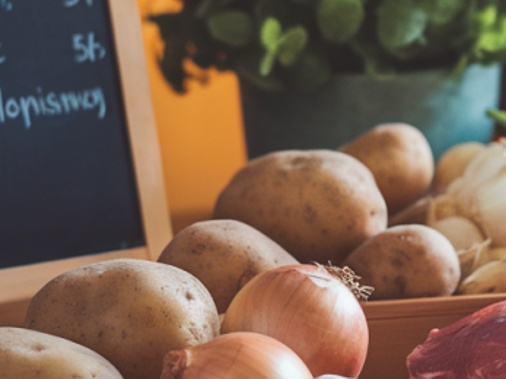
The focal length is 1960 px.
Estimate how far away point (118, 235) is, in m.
0.975
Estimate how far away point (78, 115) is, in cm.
96.8
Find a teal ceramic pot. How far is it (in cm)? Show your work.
Position in the image: (375, 107)
Opposite edges: (245, 121), (496, 98)
Size in the image = √((496 - 245)² + (121 - 98)²) = 252 px
Physical size ≈ 14.1 cm
Depth = focal length · physical size / size in the image = 1960 · 14.1 / 252 = 109.7 cm
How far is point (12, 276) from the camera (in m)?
0.934
